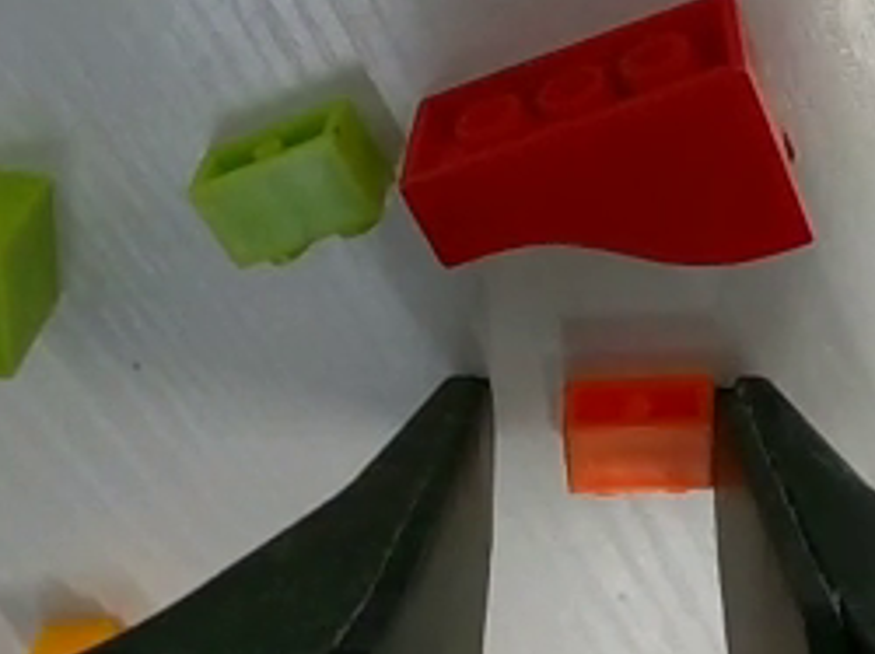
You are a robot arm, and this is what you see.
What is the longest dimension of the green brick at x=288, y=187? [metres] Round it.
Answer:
0.02 metres
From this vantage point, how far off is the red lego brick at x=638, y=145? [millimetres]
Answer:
116 millimetres
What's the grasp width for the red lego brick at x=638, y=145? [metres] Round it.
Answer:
0.02 metres
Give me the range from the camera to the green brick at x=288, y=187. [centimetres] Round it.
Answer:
13 centimetres
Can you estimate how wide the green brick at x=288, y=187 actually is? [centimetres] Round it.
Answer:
1 centimetre
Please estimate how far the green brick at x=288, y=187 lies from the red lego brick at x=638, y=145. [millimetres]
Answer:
35 millimetres
